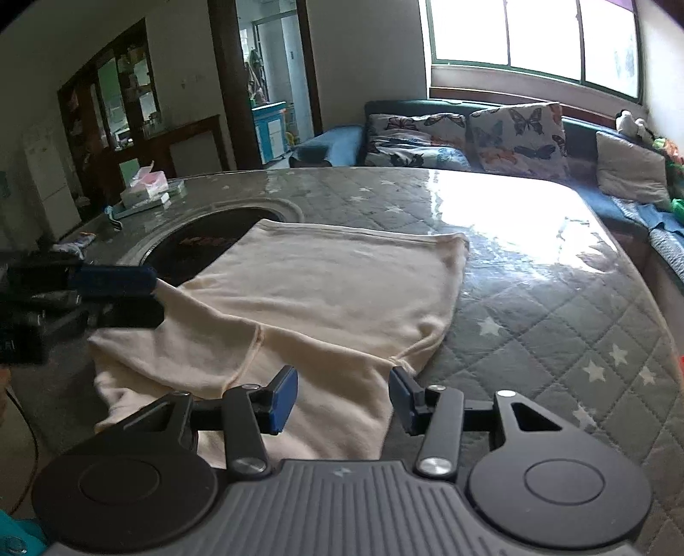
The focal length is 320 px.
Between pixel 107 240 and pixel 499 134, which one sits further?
pixel 499 134

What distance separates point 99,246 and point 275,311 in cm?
51.0

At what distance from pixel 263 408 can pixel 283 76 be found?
4701 mm

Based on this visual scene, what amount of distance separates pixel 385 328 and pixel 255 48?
445.7 centimetres

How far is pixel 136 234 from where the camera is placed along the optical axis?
0.520 metres

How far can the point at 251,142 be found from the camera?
8.272 feet

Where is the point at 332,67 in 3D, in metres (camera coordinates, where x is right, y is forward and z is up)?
(-0.075, 1.786, 1.606)

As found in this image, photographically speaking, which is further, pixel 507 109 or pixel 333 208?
pixel 507 109

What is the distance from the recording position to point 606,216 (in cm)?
109.5

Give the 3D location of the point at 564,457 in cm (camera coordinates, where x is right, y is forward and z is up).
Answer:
(4.7, 4.9, -3.4)

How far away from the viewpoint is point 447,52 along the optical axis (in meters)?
2.001

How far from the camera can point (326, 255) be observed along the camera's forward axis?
355 mm

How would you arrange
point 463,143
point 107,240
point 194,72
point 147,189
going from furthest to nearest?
point 194,72 > point 463,143 > point 147,189 > point 107,240

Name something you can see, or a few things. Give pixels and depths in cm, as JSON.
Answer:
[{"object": "quilted grey desk", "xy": [534, 300], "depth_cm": 26.5}, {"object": "soft cream knit garment", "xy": [325, 300], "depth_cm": 29.1}]

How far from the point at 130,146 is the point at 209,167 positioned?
103.7 cm

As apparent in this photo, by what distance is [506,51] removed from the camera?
1779mm

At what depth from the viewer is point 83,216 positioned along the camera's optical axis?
309.0 cm

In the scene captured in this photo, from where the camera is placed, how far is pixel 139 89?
2.243 m
